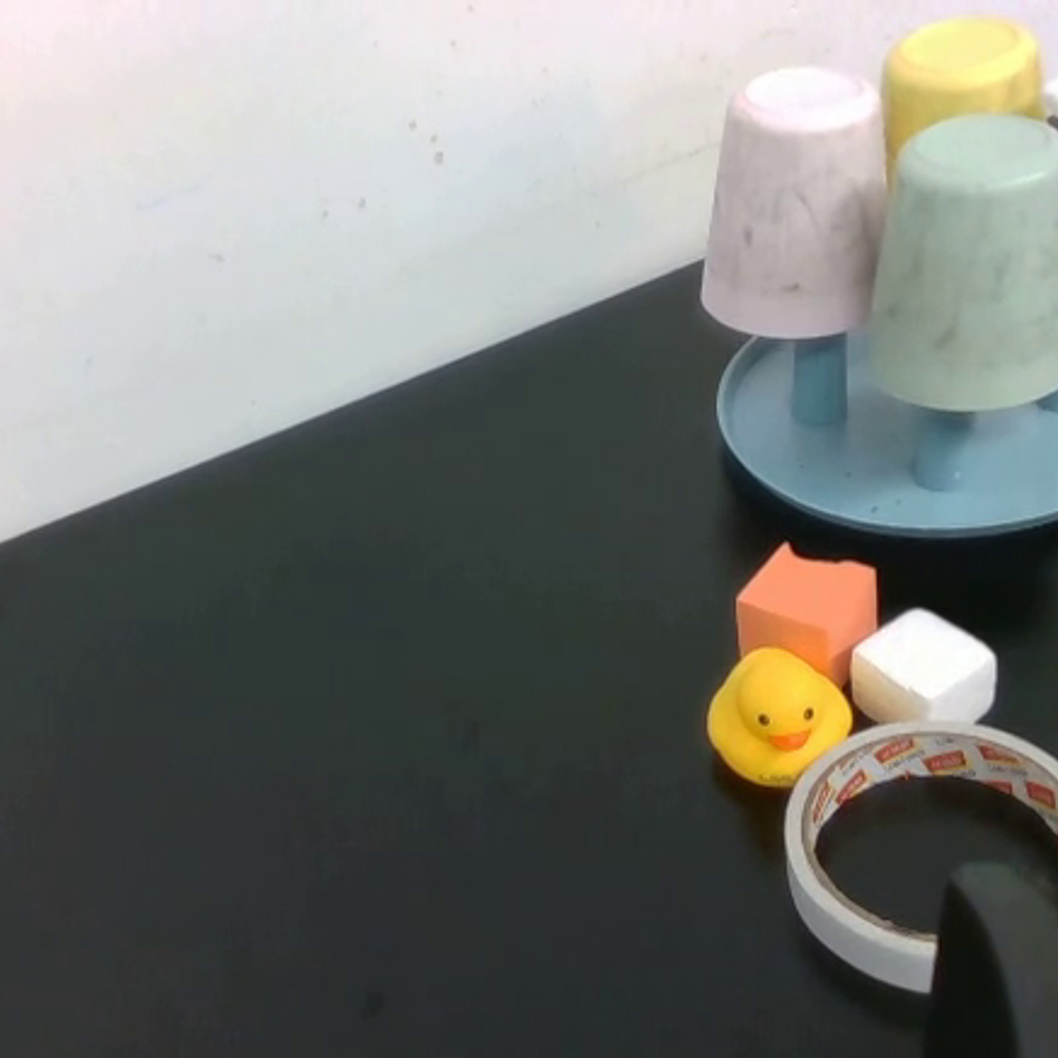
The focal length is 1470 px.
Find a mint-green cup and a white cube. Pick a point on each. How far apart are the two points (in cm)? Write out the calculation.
Mint-green cup: pixel (976, 303), depth ≈ 52.6 cm
White cube: pixel (923, 671), depth ≈ 50.4 cm
Offset across the image ≈ 13.2 cm
Depth offset = 52.6 − 50.4 = 2.2 cm
Distance = √(offset across the image² + depth offset²) = √(13.2² + 2.2²) = 13.4 cm
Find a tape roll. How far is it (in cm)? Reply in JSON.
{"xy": [897, 751], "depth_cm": 50.2}
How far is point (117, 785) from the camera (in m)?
0.560
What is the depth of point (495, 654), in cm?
58.5
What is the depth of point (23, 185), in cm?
63.3
